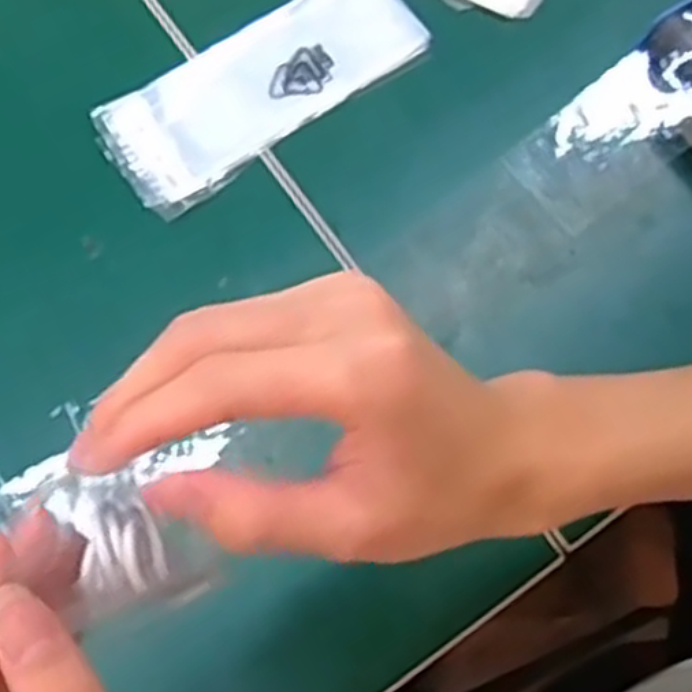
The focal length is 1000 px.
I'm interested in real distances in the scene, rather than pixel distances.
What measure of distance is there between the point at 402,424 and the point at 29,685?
11.3 centimetres

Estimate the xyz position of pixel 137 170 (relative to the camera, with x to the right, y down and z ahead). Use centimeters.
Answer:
(-10.6, -9.1, 52.1)

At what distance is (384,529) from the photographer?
0.946 ft

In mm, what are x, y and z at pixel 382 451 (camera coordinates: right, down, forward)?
(10, 29, 278)

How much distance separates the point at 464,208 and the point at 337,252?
6.7 cm

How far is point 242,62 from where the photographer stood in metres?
0.538

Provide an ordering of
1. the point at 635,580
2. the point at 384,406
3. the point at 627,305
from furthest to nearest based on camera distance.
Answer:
the point at 635,580 > the point at 627,305 > the point at 384,406

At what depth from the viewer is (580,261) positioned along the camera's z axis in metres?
0.477

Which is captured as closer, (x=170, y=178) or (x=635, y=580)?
(x=170, y=178)

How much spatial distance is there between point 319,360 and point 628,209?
0.876 feet

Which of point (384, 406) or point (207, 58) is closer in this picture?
point (384, 406)

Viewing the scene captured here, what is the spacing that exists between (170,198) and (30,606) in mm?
284

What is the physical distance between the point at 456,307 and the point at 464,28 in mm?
160

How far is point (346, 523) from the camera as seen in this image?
0.282 m

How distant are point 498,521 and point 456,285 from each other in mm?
184

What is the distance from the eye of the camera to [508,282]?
478 mm

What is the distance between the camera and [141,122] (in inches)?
20.89

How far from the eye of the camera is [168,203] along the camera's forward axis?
1.683ft

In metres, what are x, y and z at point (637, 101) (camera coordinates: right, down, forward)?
(0.144, -0.120, 0.474)

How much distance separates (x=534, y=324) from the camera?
0.478 meters

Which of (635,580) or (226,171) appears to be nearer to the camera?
(226,171)

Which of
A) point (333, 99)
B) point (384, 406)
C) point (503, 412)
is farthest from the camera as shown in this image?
point (333, 99)

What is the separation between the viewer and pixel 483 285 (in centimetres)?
47.8
